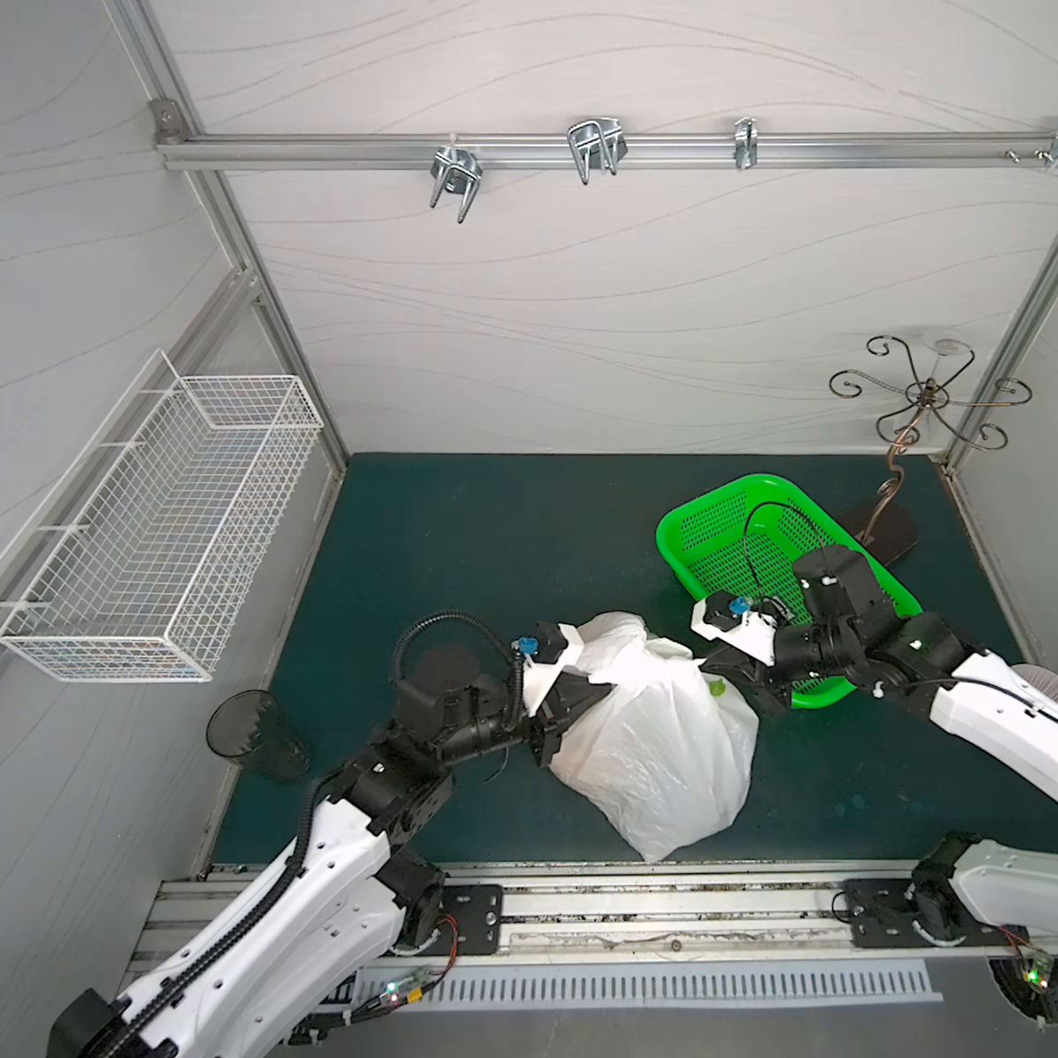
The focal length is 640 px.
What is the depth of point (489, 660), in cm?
59.3
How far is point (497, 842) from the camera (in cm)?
80.8
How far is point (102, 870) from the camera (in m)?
0.688
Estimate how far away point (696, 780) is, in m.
0.724
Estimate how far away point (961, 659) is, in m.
0.532
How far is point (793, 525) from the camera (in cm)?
108.0
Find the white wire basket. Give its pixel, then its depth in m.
(137, 563), 0.692 m
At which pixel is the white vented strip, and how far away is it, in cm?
(922, 983), 71.5 cm
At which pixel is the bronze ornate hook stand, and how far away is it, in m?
(882, 527), 1.072 m
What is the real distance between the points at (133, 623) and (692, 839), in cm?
64.7
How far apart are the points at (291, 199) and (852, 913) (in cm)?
116.5
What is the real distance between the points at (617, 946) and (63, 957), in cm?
55.9
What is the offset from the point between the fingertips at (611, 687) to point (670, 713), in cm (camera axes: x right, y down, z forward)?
6.4, 2.3, -2.2
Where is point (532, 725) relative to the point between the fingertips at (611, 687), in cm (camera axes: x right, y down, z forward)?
-7.8, 2.1, -6.7
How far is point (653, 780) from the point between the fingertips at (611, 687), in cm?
12.9
